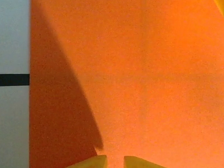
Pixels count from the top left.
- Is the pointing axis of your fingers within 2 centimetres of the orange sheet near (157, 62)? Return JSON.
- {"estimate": false}
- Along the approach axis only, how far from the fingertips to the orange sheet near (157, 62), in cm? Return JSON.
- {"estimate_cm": 3.2}
